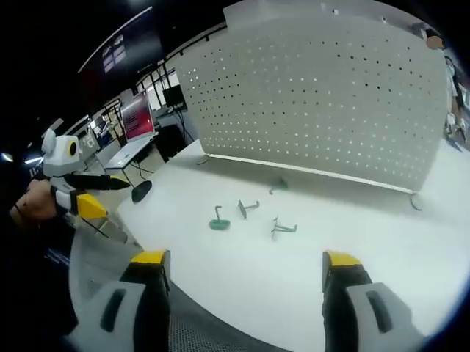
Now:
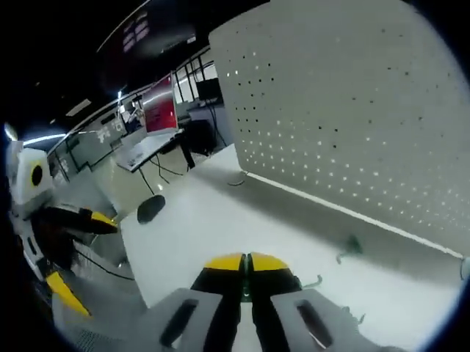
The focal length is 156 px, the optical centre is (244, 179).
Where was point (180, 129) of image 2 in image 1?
[156, 132]
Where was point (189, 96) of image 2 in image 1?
[156, 104]
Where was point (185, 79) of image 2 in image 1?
[151, 87]
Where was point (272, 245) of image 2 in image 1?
[226, 191]
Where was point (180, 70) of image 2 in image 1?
[146, 78]
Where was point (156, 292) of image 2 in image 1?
[152, 240]
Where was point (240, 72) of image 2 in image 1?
[196, 86]
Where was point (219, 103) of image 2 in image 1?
[185, 108]
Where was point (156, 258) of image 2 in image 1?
[150, 219]
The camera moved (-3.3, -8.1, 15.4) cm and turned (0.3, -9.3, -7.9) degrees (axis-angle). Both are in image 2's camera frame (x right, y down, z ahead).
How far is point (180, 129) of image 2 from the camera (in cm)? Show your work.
In image 1: (156, 132)
Lens distortion: too large to triangulate
Depth ≈ 56.1 cm
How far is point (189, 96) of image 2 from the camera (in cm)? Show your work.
In image 1: (156, 104)
Lens distortion: too large to triangulate
Depth ≈ 475.0 cm
